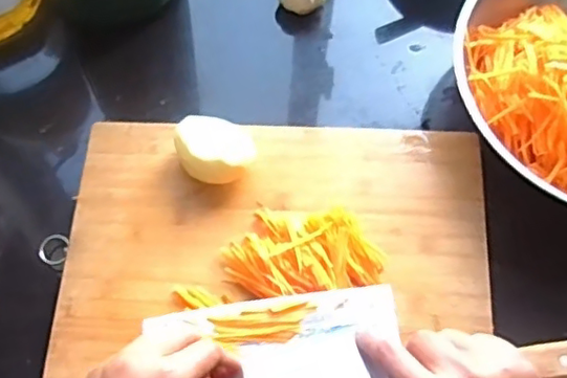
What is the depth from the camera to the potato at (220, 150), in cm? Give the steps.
Opposite edges: (176, 150), (256, 150)
Real span across the line of sight ≈ 7.4 cm
Span in the image = 256 - 176 = 80 px
Focal length ≈ 640 px
Distance = focal length · real span / span in the image = 640 · 7.4 / 80 = 59.2 cm
